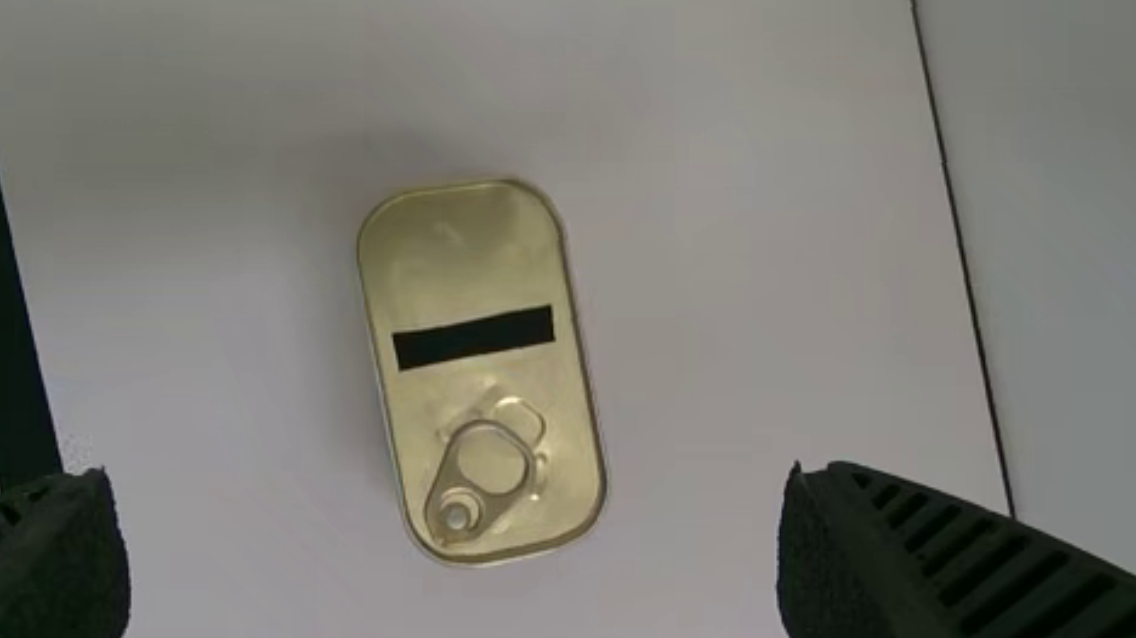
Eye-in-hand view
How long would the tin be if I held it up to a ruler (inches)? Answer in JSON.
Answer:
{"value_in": 3.9}
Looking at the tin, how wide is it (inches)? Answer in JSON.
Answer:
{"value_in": 2.2}
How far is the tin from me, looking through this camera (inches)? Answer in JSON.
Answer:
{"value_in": 9.9}
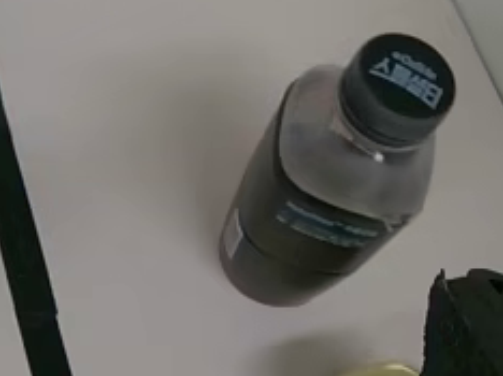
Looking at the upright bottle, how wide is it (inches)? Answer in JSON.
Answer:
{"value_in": 2.8}
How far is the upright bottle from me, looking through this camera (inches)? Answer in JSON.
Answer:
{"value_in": 12.9}
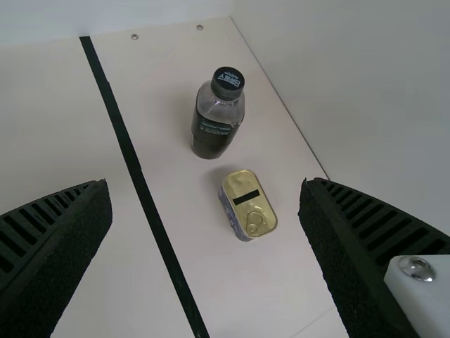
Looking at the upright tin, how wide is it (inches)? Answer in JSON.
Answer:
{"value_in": 2.5}
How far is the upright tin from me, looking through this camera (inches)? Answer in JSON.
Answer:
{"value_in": 15.8}
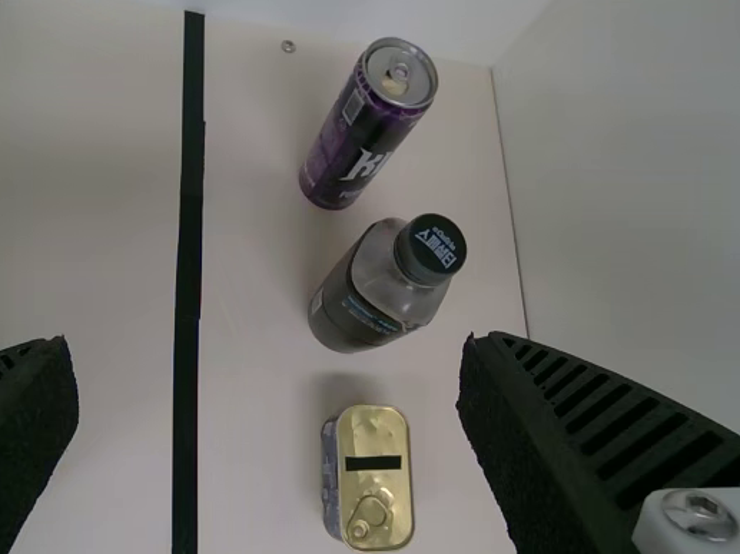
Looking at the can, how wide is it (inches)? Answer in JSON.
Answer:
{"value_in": 2.1}
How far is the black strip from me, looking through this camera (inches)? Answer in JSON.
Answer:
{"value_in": 17.8}
